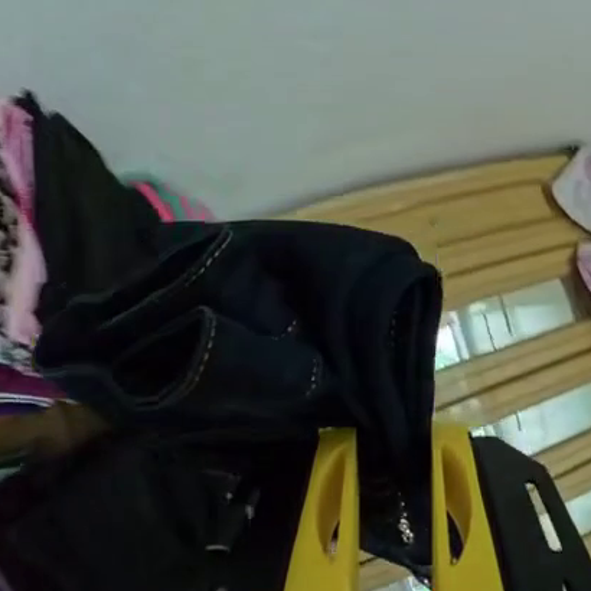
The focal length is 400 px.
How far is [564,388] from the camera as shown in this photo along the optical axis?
148.5 cm

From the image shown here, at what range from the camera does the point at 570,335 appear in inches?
60.82

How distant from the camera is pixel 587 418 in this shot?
144.4cm

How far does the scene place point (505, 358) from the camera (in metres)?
1.542
